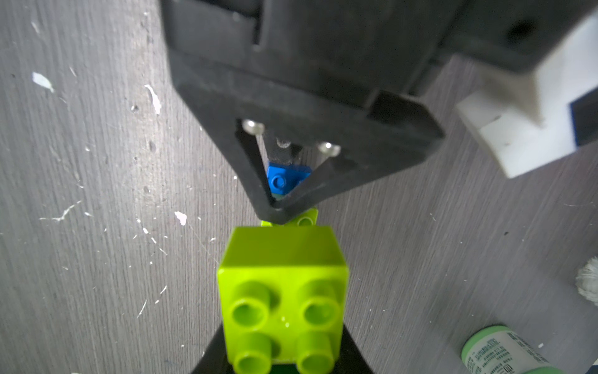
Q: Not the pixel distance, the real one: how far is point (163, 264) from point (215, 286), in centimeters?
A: Looks like 4.4 cm.
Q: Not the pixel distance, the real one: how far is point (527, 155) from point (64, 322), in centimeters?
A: Looks like 31.5 cm.
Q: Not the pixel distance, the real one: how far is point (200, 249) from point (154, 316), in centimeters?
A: Looks like 7.5 cm.
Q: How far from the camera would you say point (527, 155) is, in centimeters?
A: Somewhere near 8.0 cm.
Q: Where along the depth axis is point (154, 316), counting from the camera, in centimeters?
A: Around 18.0 cm.
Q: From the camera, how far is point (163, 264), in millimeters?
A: 166 mm or so.
